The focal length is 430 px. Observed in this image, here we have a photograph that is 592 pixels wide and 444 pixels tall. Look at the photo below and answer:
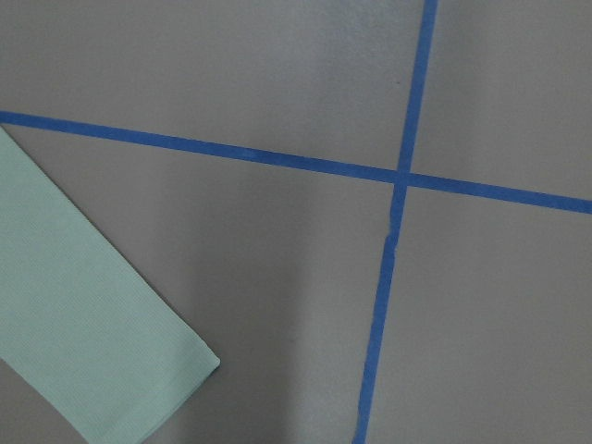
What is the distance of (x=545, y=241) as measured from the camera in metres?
0.323

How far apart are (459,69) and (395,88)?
5.0cm

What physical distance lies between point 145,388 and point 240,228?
5.91 inches

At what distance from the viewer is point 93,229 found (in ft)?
1.134

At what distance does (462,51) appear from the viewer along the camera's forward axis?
327 millimetres

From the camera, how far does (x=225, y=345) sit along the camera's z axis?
0.341 meters

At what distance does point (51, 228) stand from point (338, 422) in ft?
0.911

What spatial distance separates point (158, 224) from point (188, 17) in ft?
0.549

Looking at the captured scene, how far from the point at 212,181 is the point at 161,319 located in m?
0.118

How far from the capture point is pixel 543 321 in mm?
324

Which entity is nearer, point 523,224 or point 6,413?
point 523,224

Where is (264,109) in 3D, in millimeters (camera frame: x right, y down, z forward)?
(-26, -88, 338)

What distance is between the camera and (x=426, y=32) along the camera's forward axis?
32.8cm

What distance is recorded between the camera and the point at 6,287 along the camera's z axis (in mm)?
351

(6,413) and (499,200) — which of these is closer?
(499,200)

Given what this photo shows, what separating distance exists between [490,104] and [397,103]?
7.0 centimetres

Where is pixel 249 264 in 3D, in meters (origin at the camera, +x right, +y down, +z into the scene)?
(-0.038, 0.034, 0.339)

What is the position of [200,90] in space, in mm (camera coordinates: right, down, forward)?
(-77, -104, 341)

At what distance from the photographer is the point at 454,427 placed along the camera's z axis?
0.329 metres

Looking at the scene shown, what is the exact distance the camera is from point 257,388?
1.111ft
